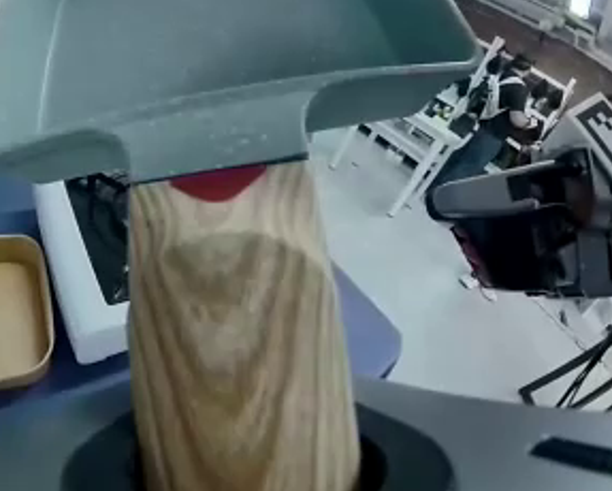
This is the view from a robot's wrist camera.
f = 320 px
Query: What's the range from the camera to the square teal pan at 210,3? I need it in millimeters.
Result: 113 mm
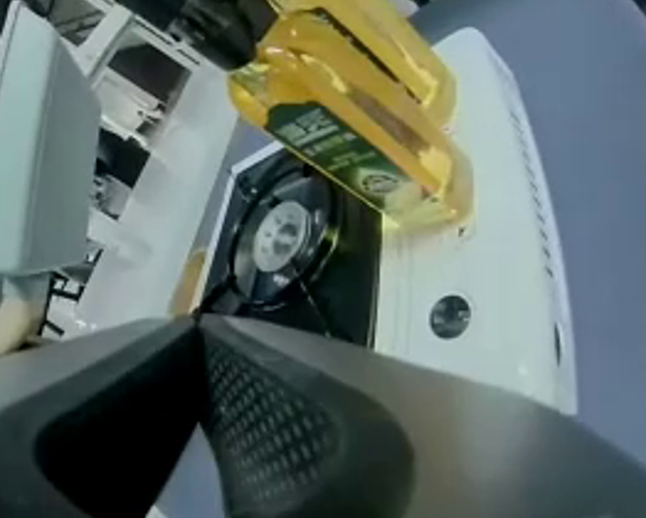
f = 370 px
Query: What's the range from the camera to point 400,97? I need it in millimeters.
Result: 172 mm
